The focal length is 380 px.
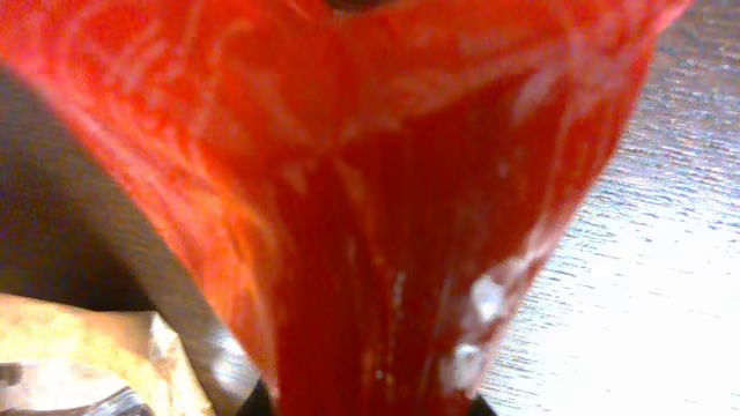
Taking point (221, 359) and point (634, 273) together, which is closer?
point (634, 273)

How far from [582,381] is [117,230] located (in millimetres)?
151

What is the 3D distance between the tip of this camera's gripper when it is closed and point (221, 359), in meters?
0.074

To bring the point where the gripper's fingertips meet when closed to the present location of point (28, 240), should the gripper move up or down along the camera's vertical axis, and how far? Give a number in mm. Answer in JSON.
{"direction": "up", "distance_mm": 23}

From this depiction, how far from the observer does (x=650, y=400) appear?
113mm

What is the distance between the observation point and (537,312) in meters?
0.104

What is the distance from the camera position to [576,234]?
0.090m

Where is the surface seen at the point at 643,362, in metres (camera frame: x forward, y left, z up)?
(0.106, -0.078, -0.044)

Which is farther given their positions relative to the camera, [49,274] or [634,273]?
[49,274]

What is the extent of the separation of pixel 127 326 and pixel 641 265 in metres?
0.152

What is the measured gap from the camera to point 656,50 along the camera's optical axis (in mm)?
69

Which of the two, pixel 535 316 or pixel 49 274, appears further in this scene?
pixel 49 274

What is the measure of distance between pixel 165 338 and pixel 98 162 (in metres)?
0.065

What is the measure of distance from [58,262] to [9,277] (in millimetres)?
27

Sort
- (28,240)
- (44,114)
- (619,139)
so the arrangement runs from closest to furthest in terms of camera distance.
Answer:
1. (619,139)
2. (44,114)
3. (28,240)

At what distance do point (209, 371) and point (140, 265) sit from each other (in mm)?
51

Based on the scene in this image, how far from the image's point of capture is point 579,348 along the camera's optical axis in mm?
107

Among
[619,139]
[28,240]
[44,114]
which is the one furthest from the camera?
[28,240]

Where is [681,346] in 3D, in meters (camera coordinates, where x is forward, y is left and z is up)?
(0.101, -0.084, -0.037)

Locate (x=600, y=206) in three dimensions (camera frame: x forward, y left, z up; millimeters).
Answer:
(86, -52, 1)

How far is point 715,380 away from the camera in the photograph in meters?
0.105

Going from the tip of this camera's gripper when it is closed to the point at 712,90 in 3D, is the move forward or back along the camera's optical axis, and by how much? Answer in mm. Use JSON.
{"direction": "back", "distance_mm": 25}

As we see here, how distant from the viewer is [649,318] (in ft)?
0.323

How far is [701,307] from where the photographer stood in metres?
0.094

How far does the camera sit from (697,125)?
74mm

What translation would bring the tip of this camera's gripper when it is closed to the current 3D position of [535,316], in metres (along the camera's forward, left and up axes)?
(0.009, -0.047, 0.004)
